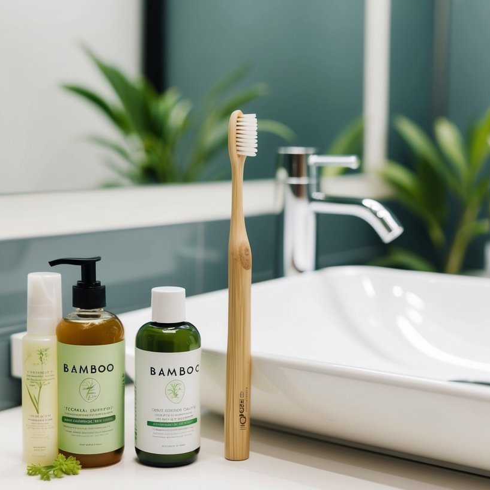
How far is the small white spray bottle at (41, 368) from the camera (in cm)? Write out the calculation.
Edges: (43, 272), (38, 465)
Real span parallel to the image plane ~ 15.6 cm
Span in pixels = sqrt((43 - 38)**2 + (465 - 272)**2) = 193 px
Focal length ~ 750 px
Distance = focal length * real span / span in pixels = 750 * 15.6 / 193 = 60.6 cm
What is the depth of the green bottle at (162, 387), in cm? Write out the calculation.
Edges: (167, 286), (167, 466)
Real span parallel to the image plane ~ 14.4 cm
Span in pixels = 466 - 286 = 180 px
Distance = focal length * real span / span in pixels = 750 * 14.4 / 180 = 60.0 cm
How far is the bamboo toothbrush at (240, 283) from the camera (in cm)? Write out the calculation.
Edges: (242, 113), (238, 460)
Real span parallel to the image plane ~ 29.1 cm
Span in pixels = sqrt((242 - 238)**2 + (460 - 113)**2) = 347 px
Distance = focal length * real span / span in pixels = 750 * 29.1 / 347 = 62.9 cm
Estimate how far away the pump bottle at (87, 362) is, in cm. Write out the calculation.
Edges: (85, 257), (95, 466)
Real span parallel to the image plane ~ 16.8 cm
Span in pixels = sqrt((95 - 85)**2 + (466 - 257)**2) = 209 px
Distance = focal length * real span / span in pixels = 750 * 16.8 / 209 = 60.3 cm
